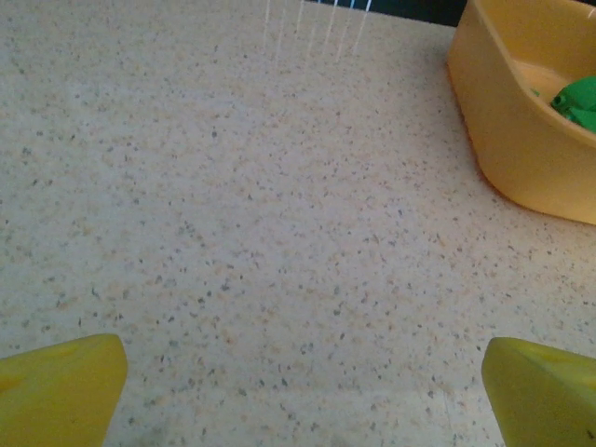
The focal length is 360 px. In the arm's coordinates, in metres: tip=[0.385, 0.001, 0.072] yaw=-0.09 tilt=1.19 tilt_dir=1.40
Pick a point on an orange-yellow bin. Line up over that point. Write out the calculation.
Orange-yellow bin: at (533, 41)
Spot straight below the gripper: (273, 413)
Offset right in the image ≈ 0.229 m
Offset up in the image ≈ 0.330 m
Image right, in the arm's axes = (cos(yaw), sin(yaw)) = (cos(-0.09), sin(-0.09)) = (0.996, -0.090)
Image up, in the arm's axes = (-sin(yaw), cos(yaw)) = (0.090, 0.996)
Move = offset right * image right + offset up * image up = 0.229 * (0.996, -0.090) + 0.330 * (0.090, 0.996) = (0.258, 0.308) m
Target = tip + move = (0.385, 0.001) + (0.258, 0.308) = (0.643, 0.309) m
Length of the move = sqrt(0.258^2 + 0.308^2) = 0.402 m
Lined up before moving (within 0.02 m)? 0.402 >= 0.02, so no
